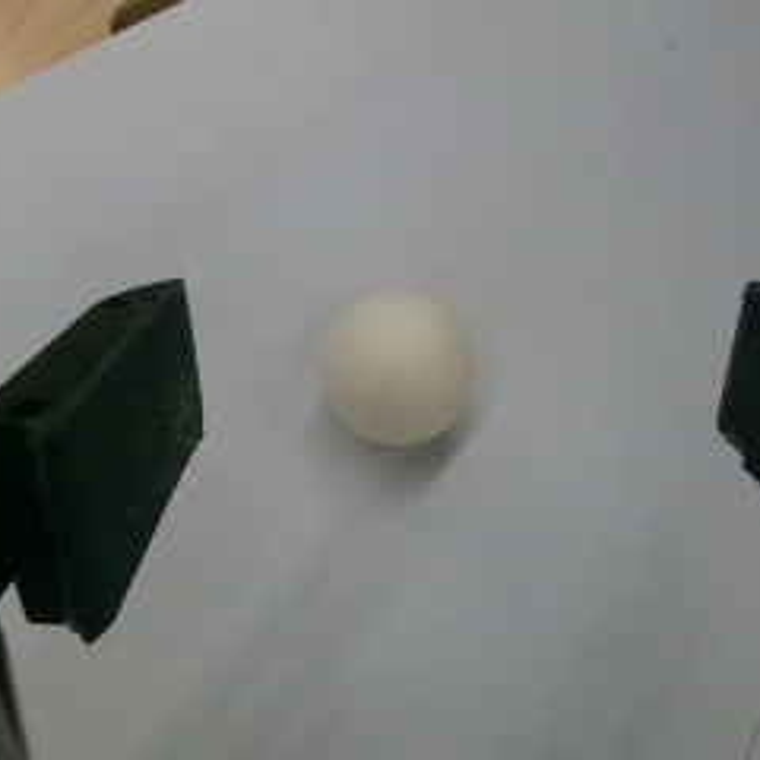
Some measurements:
The smooth cream-white plastic ball — how wide is it in reality?

0.038 m

distance from camera to the smooth cream-white plastic ball?

0.161 m

